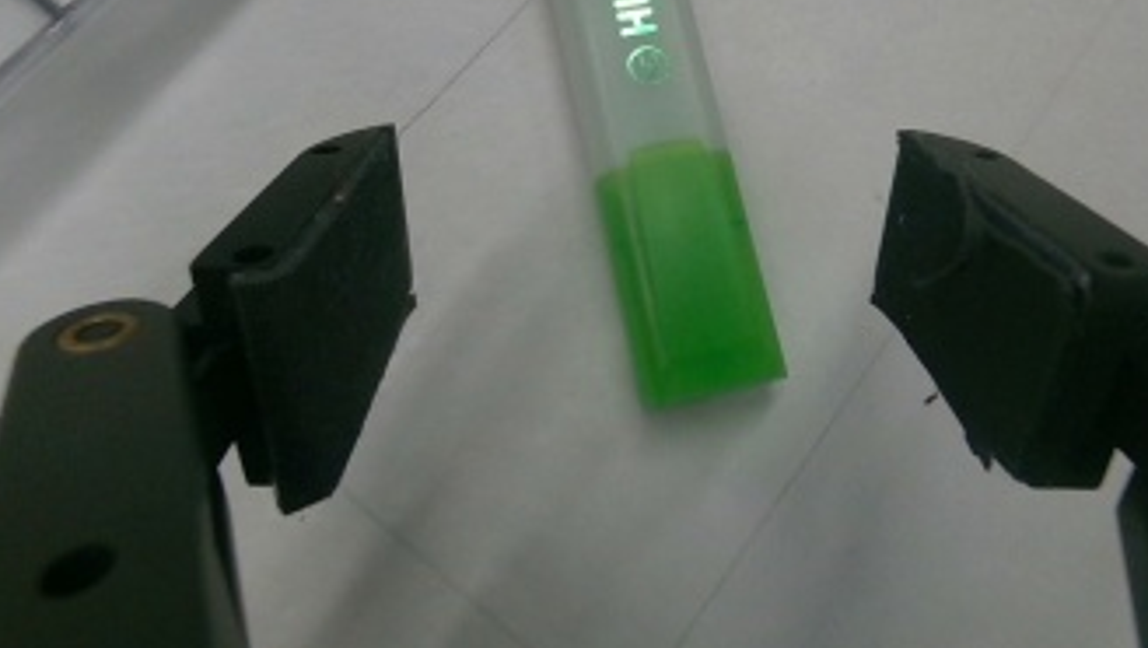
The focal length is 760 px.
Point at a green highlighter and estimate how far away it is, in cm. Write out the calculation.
Position in the image: (691, 281)
Edge pixels: (582, 123), (711, 91)
Span in pixels = sqrt((711 - 582)^2 + (123 - 91)^2) = 133 px
True span: about 2.3 cm
Distance from the camera = focal length * true span / span in pixels = 760 * 2.3 / 133 = 13.1 cm
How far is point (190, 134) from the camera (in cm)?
13.9
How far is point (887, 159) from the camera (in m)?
0.143
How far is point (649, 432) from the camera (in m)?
0.129
